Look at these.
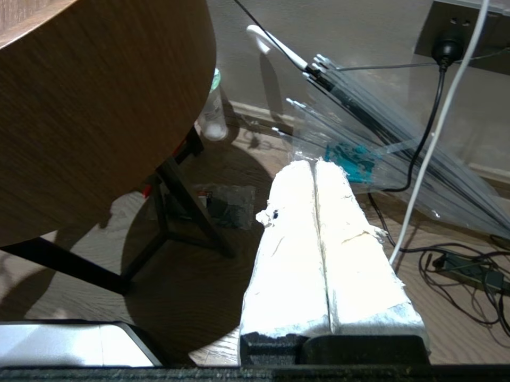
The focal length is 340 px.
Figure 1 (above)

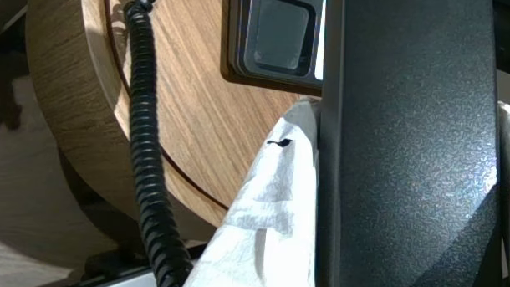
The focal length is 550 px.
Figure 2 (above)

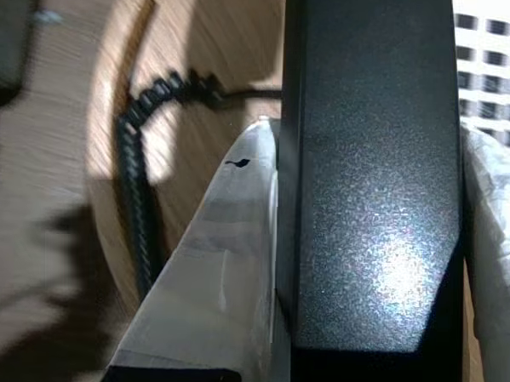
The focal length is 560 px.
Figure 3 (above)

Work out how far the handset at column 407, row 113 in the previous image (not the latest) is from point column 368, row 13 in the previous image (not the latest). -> 2.3 centimeters
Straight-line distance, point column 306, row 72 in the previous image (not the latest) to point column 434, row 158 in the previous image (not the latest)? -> 36.7 centimeters
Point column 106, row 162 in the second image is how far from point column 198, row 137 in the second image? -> 7.0 centimeters
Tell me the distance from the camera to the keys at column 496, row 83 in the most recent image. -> 29.9 centimeters
